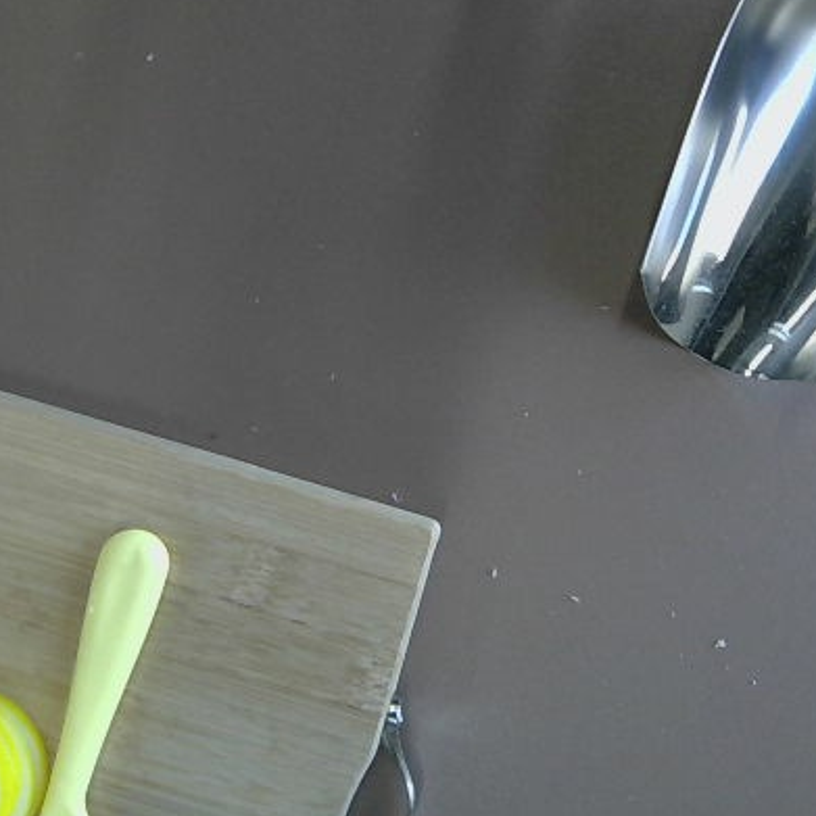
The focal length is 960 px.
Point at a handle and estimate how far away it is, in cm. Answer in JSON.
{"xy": [128, 574], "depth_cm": 31.0}
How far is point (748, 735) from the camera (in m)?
0.333
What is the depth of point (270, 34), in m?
0.326
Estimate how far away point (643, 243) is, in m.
0.326
